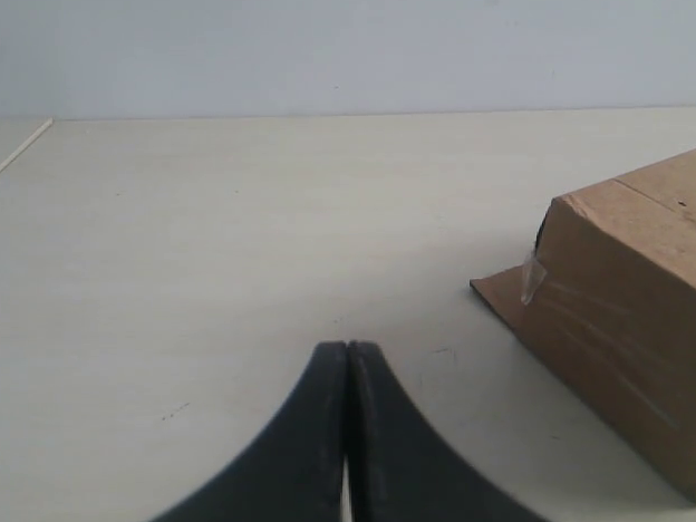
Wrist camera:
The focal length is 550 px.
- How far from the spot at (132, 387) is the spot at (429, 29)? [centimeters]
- about 48.4 cm
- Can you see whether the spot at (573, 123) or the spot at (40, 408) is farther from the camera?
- the spot at (573, 123)
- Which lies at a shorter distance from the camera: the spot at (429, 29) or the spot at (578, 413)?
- the spot at (578, 413)
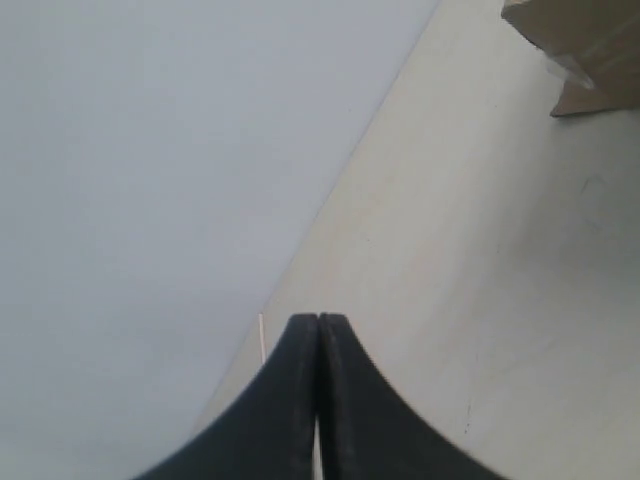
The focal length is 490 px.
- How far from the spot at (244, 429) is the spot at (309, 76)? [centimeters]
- about 61.0 cm
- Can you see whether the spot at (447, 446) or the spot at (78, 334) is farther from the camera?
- the spot at (78, 334)
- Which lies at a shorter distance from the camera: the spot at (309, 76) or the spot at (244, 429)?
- the spot at (244, 429)
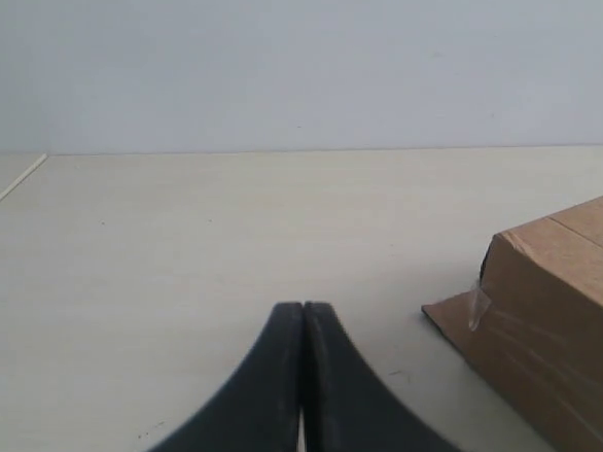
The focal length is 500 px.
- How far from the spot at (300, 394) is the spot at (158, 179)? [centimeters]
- about 58.1 cm
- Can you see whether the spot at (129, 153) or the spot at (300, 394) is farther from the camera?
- the spot at (129, 153)
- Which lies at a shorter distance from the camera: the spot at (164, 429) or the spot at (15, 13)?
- the spot at (164, 429)
